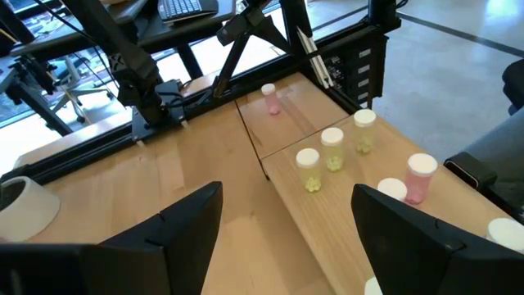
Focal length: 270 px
Work out the vector from the gripper's fingertips to the pink bottle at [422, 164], giving x, y, z in centimetres along the camera axes x right, y down, z forward.
(15.2, -0.5, 15.9)
